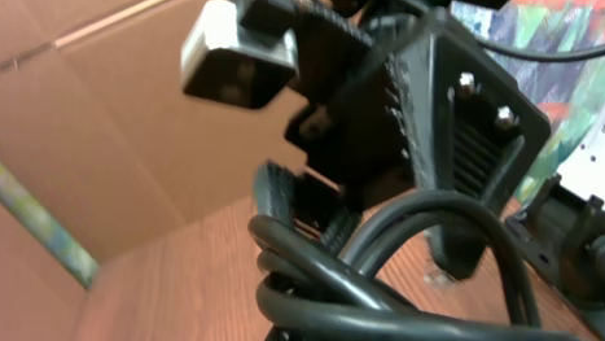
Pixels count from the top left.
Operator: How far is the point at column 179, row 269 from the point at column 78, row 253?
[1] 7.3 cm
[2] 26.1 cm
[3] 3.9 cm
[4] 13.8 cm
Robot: 2
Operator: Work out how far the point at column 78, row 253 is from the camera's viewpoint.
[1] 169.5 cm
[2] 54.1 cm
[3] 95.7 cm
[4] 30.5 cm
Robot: 3
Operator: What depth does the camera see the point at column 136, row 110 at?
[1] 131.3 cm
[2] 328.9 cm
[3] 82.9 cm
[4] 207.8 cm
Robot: 3
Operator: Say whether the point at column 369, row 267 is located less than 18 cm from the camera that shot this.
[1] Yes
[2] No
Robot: 1
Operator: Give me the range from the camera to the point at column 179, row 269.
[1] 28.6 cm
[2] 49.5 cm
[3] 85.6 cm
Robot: 3
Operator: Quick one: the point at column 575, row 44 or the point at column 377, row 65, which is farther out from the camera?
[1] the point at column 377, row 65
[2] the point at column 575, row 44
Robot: 2
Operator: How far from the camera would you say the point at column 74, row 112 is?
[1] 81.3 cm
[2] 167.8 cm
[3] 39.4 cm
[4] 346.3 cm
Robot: 1
